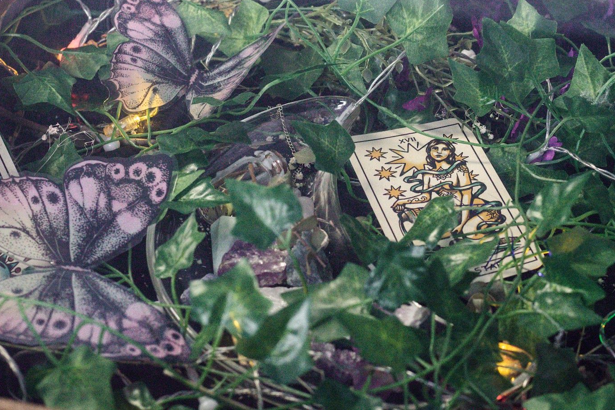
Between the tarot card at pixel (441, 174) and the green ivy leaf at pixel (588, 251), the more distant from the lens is the tarot card.
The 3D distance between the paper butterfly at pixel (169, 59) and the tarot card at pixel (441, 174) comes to 203 millimeters.
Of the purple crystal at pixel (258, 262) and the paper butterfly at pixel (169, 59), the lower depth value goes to the purple crystal.
